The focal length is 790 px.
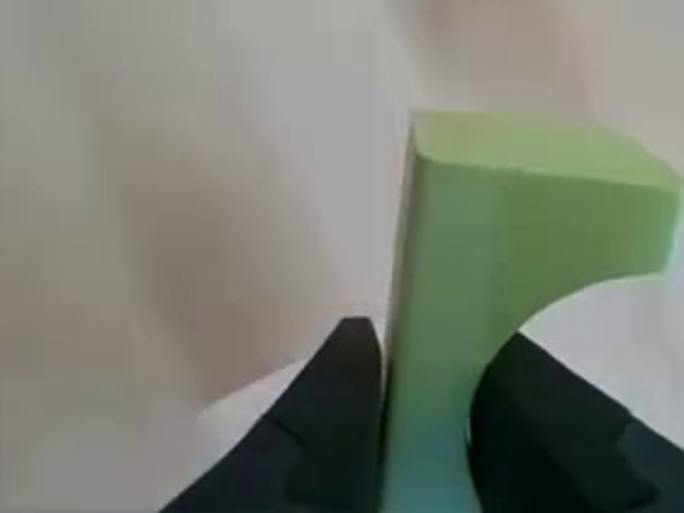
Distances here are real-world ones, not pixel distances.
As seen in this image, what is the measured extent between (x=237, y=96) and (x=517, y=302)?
13.3 cm

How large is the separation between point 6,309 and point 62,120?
47 mm

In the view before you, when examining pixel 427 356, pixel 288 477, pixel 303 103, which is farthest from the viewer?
pixel 303 103

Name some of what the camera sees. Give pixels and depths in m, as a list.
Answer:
- yellow-green block [512, 317]: 0.087 m

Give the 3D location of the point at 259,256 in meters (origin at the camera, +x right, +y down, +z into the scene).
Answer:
(-0.021, 0.000, 0.206)

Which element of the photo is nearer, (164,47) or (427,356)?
(427,356)

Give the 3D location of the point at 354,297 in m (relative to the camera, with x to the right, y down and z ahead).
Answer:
(0.003, 0.011, 0.214)

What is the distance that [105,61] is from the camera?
0.633ft

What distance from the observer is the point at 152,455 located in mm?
200

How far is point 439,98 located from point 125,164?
8.6 cm

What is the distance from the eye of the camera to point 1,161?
18.7cm

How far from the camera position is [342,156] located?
211 mm

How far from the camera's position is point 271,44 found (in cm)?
20.4

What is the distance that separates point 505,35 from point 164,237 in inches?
4.37

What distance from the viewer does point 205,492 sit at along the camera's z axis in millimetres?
63

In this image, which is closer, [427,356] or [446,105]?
[427,356]

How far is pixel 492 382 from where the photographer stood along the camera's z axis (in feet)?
0.29

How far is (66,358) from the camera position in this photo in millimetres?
193
